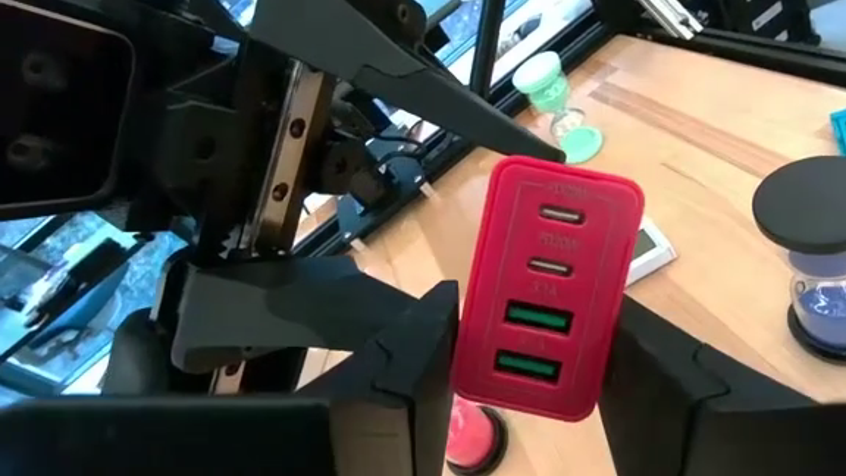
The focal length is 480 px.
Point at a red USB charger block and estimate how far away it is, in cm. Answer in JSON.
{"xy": [563, 213], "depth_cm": 8.4}
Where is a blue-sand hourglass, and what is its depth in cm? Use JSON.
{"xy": [827, 197], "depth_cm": 18.6}
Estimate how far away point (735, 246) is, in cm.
30.4
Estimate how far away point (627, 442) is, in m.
0.080
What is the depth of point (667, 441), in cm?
6.6
